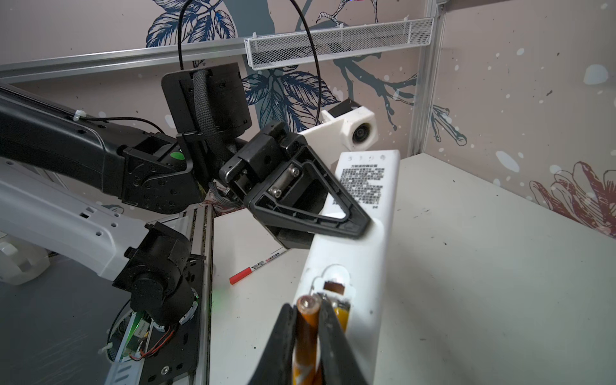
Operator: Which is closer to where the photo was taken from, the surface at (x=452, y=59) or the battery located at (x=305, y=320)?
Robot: The battery located at (x=305, y=320)
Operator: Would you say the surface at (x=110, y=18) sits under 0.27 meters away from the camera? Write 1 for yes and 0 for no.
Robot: 0
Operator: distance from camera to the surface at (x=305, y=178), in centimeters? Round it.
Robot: 17 centimeters
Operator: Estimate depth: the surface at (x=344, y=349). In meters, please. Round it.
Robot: 0.07 meters
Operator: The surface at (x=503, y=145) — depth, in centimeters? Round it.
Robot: 55 centimeters
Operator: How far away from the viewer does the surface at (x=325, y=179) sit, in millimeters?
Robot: 156 millimeters
